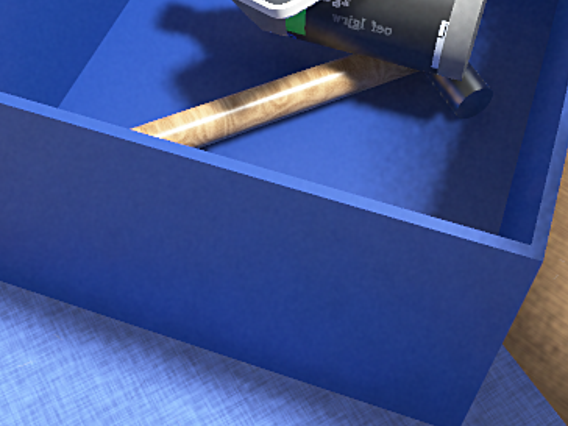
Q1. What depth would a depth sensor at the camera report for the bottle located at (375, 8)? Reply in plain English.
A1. Maybe 50.3 cm.

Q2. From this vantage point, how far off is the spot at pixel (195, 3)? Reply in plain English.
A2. Roughly 61.9 cm.

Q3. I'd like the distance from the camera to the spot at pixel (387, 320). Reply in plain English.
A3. I'd estimate 37.5 cm.

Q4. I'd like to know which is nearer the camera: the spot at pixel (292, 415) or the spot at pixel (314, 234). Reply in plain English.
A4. The spot at pixel (314, 234) is closer to the camera.

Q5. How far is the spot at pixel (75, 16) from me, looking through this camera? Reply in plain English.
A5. Somewhere near 55.0 cm.

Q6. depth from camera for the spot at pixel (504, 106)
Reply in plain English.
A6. The camera is 56.7 cm from the spot at pixel (504, 106).

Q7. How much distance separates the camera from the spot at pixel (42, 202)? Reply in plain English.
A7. Somewhere near 39.7 cm.

